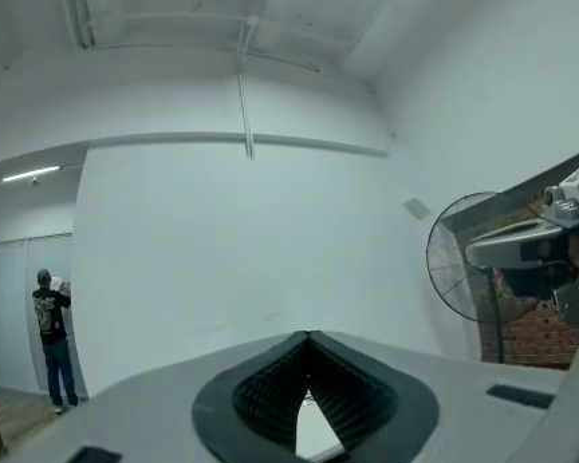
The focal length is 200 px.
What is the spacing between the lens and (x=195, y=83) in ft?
3.94

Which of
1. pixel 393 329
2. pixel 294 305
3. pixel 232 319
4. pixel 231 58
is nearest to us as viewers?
pixel 232 319

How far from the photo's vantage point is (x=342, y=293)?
1.13 m

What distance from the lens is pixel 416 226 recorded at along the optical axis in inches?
60.35

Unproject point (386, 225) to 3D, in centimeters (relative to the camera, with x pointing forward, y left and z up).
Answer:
(140.8, -72.2, 4.6)

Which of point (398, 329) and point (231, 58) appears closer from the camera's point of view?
point (398, 329)

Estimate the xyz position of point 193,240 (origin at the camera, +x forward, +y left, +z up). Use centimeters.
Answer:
(95.5, 47.2, -4.2)

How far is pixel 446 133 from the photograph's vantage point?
3.967ft

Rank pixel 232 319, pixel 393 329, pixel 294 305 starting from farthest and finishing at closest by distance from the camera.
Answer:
pixel 393 329 → pixel 294 305 → pixel 232 319

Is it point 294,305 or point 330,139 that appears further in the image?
point 330,139

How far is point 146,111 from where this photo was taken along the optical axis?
3.339ft

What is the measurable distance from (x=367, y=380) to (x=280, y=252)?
1.03 m

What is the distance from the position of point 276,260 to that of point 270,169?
563 millimetres

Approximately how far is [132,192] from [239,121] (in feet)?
2.50

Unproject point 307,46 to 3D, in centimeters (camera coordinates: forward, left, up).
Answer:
(152.6, -14.5, 176.7)

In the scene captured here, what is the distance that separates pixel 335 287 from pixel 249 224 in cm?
60.1

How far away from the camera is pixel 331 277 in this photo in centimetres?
113.6

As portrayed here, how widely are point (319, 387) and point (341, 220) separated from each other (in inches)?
49.05

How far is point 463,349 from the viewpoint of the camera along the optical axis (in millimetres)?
1142

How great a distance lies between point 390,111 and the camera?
1.70m

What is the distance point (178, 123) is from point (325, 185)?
39.17 inches

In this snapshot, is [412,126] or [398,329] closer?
[398,329]

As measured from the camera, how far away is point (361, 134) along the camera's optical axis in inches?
60.93
